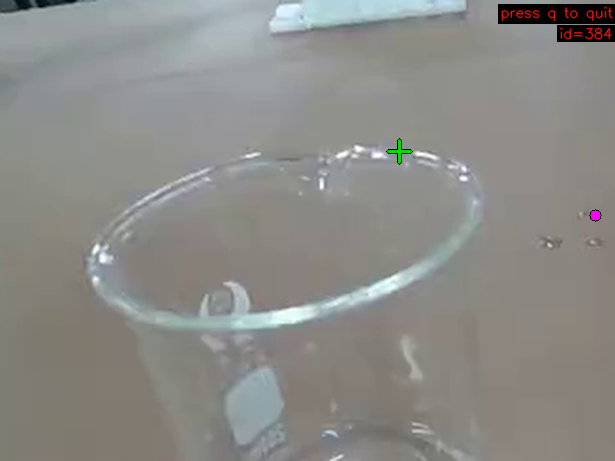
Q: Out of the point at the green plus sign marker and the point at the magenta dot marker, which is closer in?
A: point at the magenta dot marker
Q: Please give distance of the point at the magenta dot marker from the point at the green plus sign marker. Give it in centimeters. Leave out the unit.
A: 15.1
